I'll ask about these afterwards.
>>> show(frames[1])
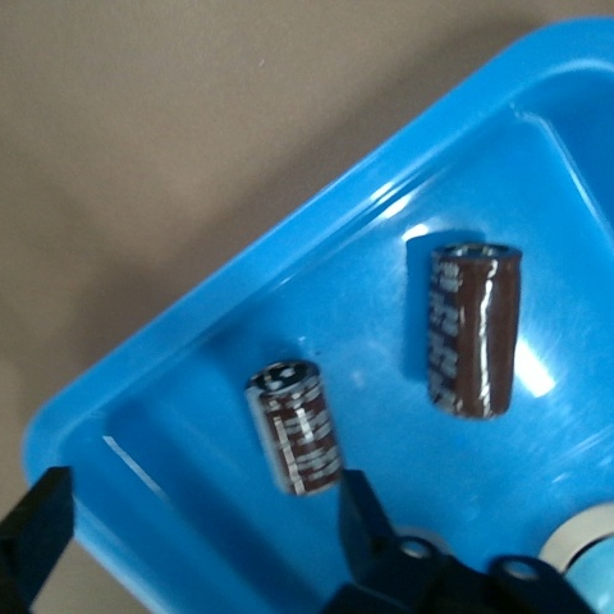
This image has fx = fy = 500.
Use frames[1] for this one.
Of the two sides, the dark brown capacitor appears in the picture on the right.
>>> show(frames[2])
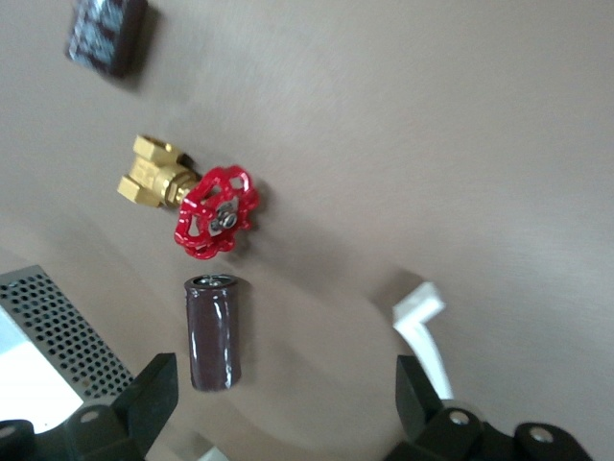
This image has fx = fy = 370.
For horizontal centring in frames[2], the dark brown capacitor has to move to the right.
